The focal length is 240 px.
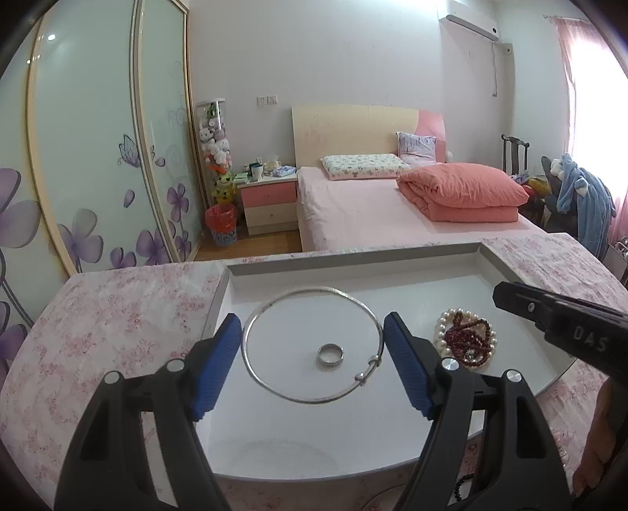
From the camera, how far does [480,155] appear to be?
215.8cm

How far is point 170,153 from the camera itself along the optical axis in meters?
1.396

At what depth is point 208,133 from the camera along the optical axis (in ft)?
5.359

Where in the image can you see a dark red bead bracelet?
[468,342]

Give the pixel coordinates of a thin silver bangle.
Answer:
(251, 363)

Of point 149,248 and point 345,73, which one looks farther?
point 345,73

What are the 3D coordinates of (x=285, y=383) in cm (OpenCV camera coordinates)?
(-2.2, 10.0, 17.1)

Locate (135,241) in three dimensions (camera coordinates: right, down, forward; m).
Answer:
(-0.950, -0.082, 1.033)

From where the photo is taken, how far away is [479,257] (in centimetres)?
27.2

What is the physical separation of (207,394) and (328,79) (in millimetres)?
2289

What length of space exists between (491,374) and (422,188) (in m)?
1.255

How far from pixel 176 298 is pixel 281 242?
1.628 m

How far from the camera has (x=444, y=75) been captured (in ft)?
5.511

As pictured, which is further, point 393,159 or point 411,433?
point 393,159

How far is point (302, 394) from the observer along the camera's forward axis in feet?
0.533

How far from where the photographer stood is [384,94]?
1.796 metres

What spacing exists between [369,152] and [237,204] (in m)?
1.269

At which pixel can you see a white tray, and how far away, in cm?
[353,263], 26.9 cm

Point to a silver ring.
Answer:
(330, 356)

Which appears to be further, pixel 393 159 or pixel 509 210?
pixel 393 159

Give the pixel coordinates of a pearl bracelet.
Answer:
(441, 328)

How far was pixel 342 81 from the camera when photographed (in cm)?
171.7
